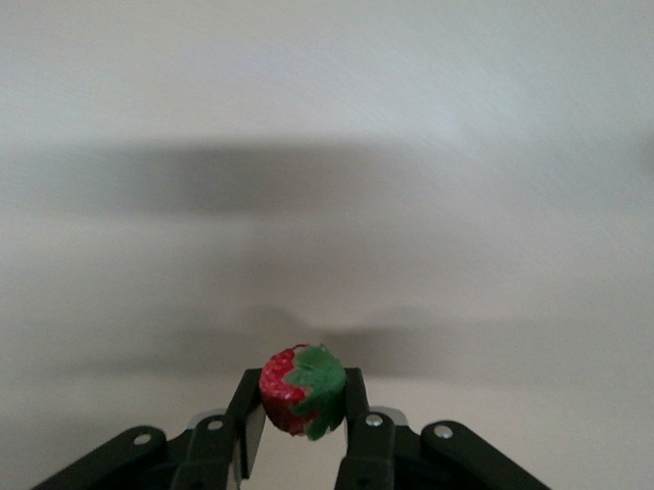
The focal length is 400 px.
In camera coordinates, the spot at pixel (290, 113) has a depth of 0.16 metres.
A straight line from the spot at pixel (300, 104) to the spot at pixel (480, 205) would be 0.09 metres long.
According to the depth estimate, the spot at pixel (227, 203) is 0.17 metres from the camera.
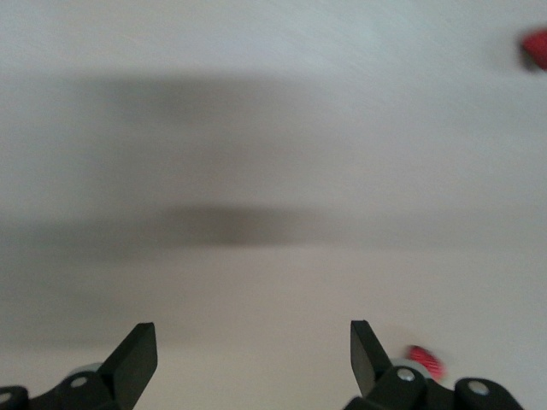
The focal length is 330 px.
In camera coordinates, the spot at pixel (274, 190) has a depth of 0.26 metres.
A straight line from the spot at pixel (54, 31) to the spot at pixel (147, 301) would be 0.22 metres long.
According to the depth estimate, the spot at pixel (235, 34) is 0.22 metres from the camera.
